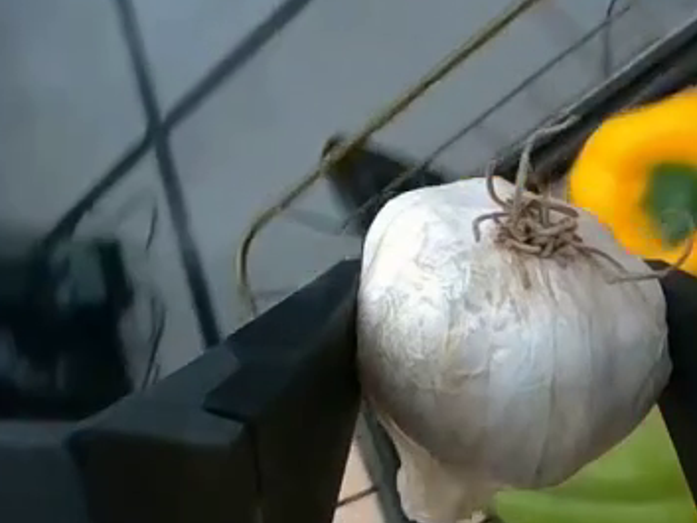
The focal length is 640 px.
[request] With the camera turned upside down around its lens axis, which side of the white garlic bulb would the yellow pepper located at (674, 160) be on, right or left?
[reply] Left.
[request] Suppose the photo fades out column by column, beginning on the right. Is the yellow pepper located at (674, 160) gone before the middle of the picture?
[reply] Yes.
[request] Pulled directly away from the camera, would the yellow pepper located at (674, 160) lead the way ahead of the white garlic bulb?
[reply] Yes.
